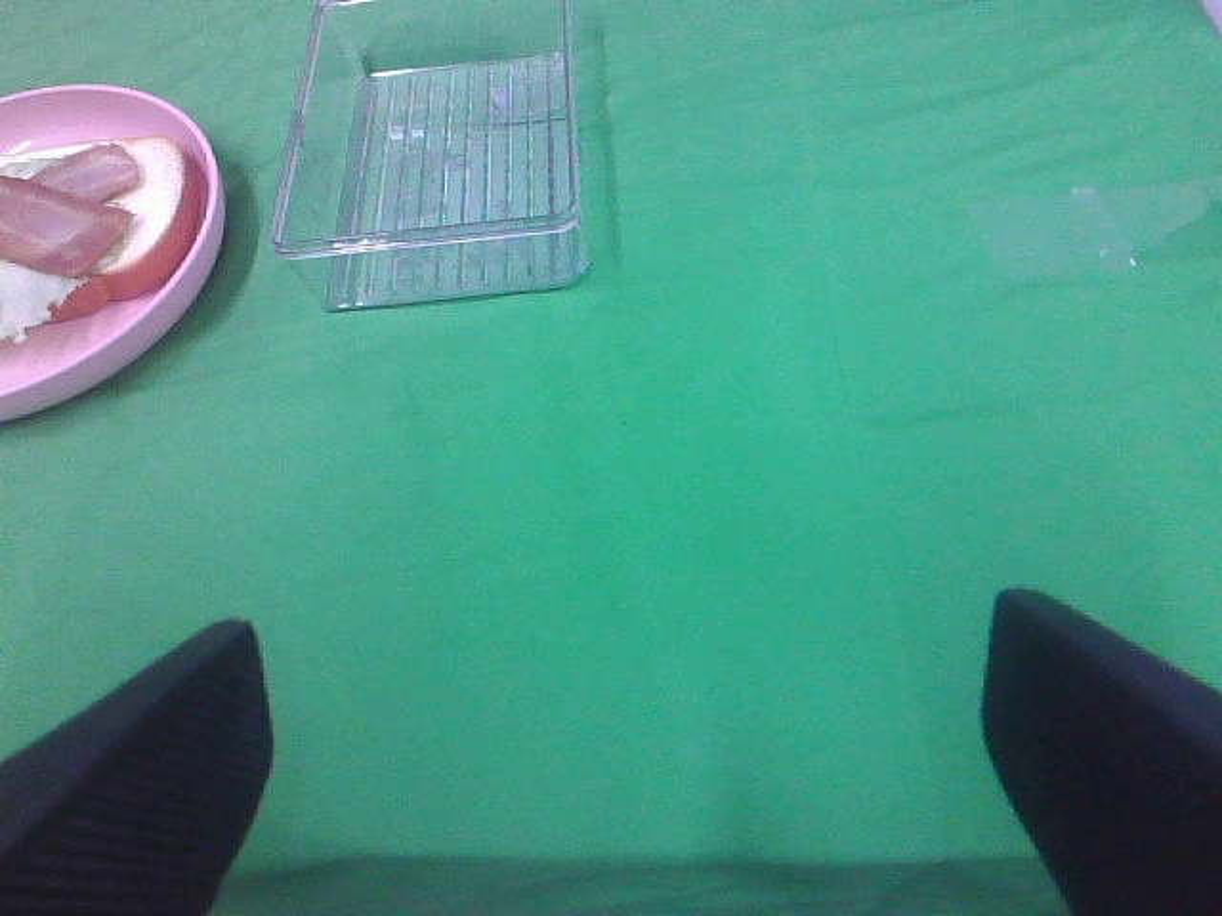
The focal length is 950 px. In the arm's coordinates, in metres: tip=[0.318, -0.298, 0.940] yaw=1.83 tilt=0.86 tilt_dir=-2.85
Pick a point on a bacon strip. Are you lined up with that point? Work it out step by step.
Bacon strip: at (58, 233)
Spot straight below the gripper: (617, 836)
Offset right in the picture ~ -0.251 m
Offset up in the picture ~ 0.254 m
Picture right, in the arm's axes = (cos(yaw), sin(yaw)) = (cos(1.83), sin(1.83)) = (-0.256, 0.967)
Picture up, in the arm's axes = (-sin(yaw), cos(yaw)) = (-0.967, -0.256)
Move = offset right * picture right + offset up * picture up = -0.251 * (-0.256, 0.967) + 0.254 * (-0.967, -0.256) = (-0.181, -0.308) m
Target = tip + move = (0.318, -0.298) + (-0.181, -0.308) = (0.137, -0.606) m
Distance to move = sqrt((-0.181)**2 + (-0.308)**2) = 0.357 m
Lined up (within 0.02 m)? 0.357 >= 0.02, so no
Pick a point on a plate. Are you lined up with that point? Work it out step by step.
Plate: at (65, 357)
Spot straight below the gripper: (617, 836)
Offset right in the picture ~ -0.243 m
Offset up in the picture ~ 0.200 m
Picture right, in the arm's axes = (cos(yaw), sin(yaw)) = (cos(1.83), sin(1.83)) = (-0.256, 0.967)
Picture up, in the arm's axes = (-sin(yaw), cos(yaw)) = (-0.967, -0.256)
Move = offset right * picture right + offset up * picture up = -0.243 * (-0.256, 0.967) + 0.200 * (-0.967, -0.256) = (-0.131, -0.286) m
Target = tip + move = (0.318, -0.298) + (-0.131, -0.286) = (0.187, -0.584) m
Distance to move = sqrt((-0.131)**2 + (-0.286)**2) = 0.315 m
Lined up (within 0.02 m)? 0.315 >= 0.02, so no
